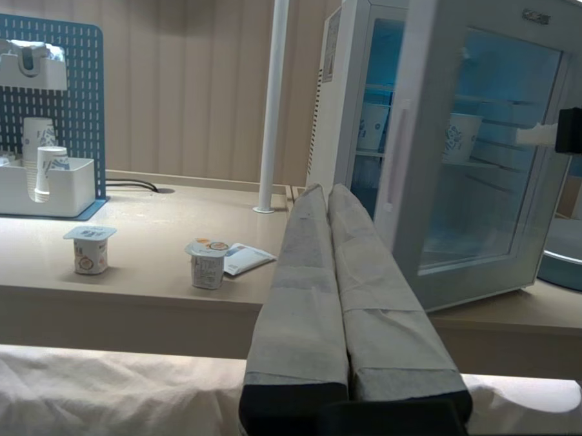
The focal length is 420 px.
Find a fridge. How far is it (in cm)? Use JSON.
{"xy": [448, 74], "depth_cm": 49.0}
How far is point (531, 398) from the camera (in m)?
0.857
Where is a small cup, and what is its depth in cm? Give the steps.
Position in the image: (208, 251)
Endpoints: (199, 287), (208, 240)
Span in the image = √((208 − 199)² + (287 − 240)²) = 48 px
Real span ≈ 7.2 cm
Depth = focal length × real span / span in the image = 420 × 7.2 / 48 = 63.0 cm
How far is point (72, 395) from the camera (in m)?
0.829
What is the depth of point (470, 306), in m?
0.692
